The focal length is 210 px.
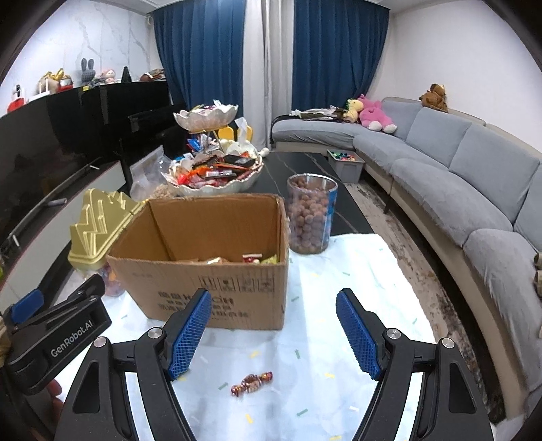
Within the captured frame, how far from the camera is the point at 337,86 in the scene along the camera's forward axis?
6.761 feet

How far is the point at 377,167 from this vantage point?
132.6 cm

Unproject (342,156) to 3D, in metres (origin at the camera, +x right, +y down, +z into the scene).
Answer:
(0.604, -0.682, 1.689)

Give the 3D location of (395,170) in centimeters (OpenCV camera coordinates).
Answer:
(71.9, -37.5, 105.4)

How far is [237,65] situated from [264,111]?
0.693 m

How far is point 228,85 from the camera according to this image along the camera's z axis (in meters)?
1.955

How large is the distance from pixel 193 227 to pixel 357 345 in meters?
0.327

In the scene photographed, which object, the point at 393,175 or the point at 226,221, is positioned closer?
the point at 226,221

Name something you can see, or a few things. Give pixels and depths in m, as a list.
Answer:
- box (203, 271): 0.205 m

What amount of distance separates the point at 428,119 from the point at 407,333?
1.974 m

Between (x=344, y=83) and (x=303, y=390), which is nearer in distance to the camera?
(x=303, y=390)

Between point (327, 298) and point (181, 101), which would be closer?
point (327, 298)

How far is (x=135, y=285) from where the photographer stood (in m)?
0.229

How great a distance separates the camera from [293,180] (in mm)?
414

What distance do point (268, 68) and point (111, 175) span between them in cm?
200.3

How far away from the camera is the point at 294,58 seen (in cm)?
183.5

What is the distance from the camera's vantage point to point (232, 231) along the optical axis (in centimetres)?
35.2

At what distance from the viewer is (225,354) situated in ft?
0.855
